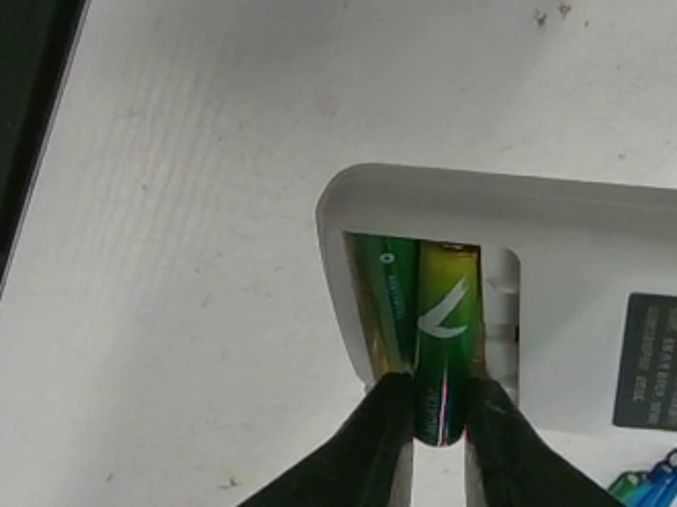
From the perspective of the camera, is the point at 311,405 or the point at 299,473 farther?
the point at 311,405

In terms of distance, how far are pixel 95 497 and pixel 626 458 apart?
264mm

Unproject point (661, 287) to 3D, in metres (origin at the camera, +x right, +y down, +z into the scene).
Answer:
(0.045, 0.005, 0.107)

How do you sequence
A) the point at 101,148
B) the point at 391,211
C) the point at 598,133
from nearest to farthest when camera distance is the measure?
the point at 391,211, the point at 101,148, the point at 598,133

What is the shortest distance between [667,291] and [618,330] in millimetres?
11

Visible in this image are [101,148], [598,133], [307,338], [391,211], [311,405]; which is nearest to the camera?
[391,211]

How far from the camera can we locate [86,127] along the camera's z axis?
22.8cm

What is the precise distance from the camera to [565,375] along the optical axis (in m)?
0.13

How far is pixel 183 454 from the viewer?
1.085 feet

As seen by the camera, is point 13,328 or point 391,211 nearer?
point 391,211

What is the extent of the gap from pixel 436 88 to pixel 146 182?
0.291ft

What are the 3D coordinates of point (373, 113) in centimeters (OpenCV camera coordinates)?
(1.1, -4.1, 24.1)

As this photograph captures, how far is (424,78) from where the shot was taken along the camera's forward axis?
237 millimetres

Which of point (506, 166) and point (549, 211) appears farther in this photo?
point (506, 166)

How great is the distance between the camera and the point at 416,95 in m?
0.24

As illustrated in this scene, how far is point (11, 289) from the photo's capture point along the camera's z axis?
26.0 centimetres

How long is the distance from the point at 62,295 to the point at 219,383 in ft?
0.23

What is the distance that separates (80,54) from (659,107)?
0.580ft

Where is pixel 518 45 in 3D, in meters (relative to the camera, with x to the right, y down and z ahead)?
(0.053, -0.061, 0.235)

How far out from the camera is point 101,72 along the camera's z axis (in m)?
0.22

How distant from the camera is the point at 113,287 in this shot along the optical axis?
26.7 centimetres

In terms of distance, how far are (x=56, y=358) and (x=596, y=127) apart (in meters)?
0.20

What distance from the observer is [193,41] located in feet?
0.71
